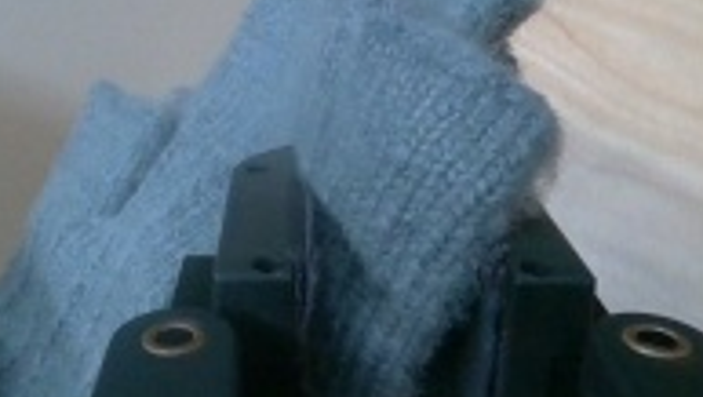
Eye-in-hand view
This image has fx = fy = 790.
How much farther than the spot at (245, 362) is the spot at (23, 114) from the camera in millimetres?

190 mm

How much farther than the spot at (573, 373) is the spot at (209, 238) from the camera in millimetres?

42 mm

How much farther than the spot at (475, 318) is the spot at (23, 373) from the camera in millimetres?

51 mm

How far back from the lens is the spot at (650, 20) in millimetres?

288 mm

